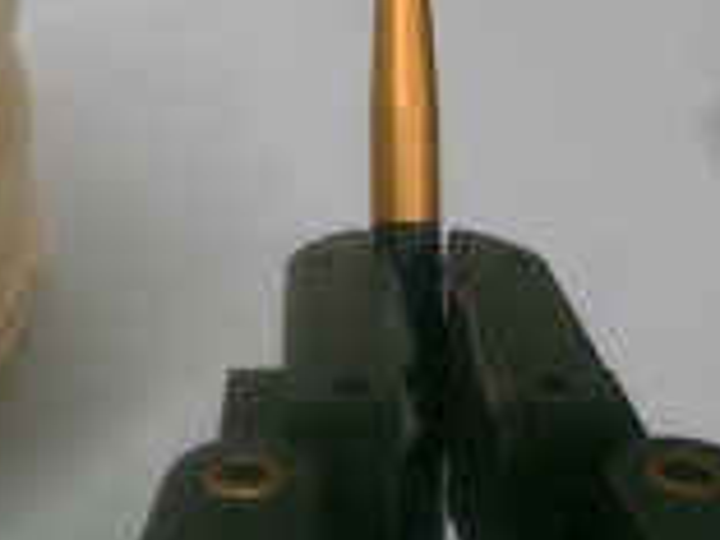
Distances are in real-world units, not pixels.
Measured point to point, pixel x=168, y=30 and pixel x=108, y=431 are 4.5 inches apart.
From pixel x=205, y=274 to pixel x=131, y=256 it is 0.6 inches.
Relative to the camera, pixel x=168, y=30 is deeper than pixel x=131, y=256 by 1.6 inches.
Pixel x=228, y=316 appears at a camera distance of 8.4 inches.
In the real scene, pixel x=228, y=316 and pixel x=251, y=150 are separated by 1.9 inches, point to point.
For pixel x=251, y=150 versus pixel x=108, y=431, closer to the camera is pixel x=108, y=431.
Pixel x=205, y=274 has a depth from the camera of 8.6 inches.
